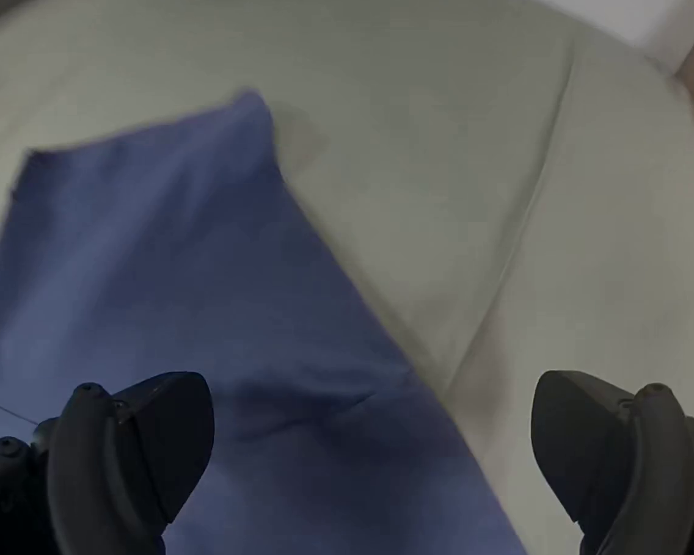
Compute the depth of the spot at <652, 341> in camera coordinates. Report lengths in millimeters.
It's about 138 mm away.
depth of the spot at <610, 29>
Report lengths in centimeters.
Depth: 43.4 cm.
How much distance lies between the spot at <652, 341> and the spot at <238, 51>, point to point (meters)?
That's roughly 0.336 m.
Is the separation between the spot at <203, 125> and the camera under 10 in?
Yes.
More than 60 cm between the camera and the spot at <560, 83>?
No.
